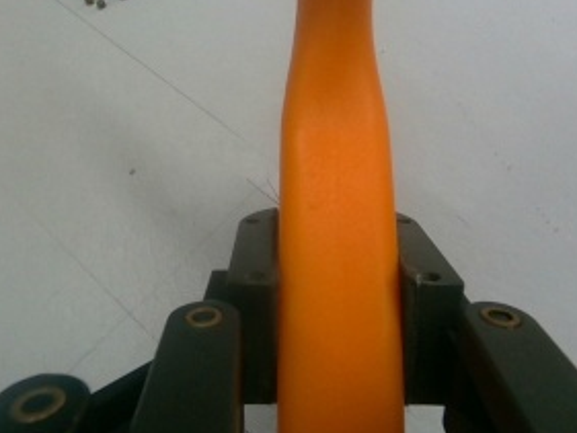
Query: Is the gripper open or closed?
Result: It is closed on something it is holding.
Query: Compute the depth of the spot at column 339, row 284 in camera coordinates. Answer in mm. Just the number.
Result: 82
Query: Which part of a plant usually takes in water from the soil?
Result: The roots
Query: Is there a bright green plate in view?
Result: No, there isn't.
Query: How far is pixel column 495, row 165 away from pixel column 434, row 431? Answer in mm. Just the number.
Result: 122
Query: need distance pixel column 485, row 95 to the spot at column 339, row 284
Answer in mm. Just the number.
Result: 188
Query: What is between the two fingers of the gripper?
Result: A smooth, orange, handle-like object is between the fingers.
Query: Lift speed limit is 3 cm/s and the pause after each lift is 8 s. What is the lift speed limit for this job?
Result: 3 cm/s
